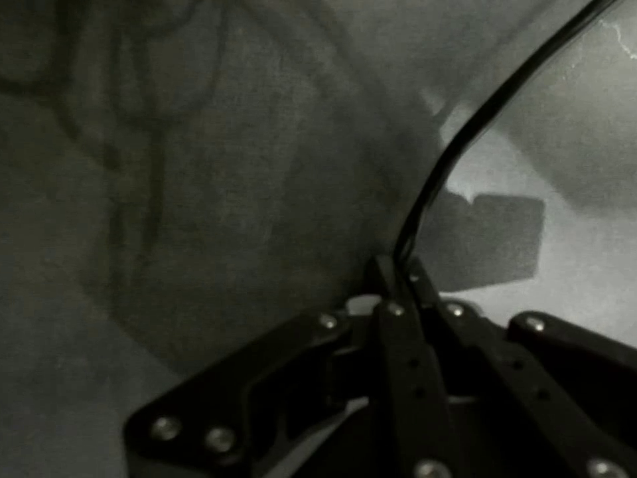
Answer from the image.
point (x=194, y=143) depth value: 0.176 metres.
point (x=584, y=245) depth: 0.177 metres.
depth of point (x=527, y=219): 0.175 metres.
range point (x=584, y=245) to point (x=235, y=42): 0.143 metres.
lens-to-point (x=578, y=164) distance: 0.170 metres.
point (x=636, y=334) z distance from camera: 0.185 metres.
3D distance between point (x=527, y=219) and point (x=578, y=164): 0.025 metres.
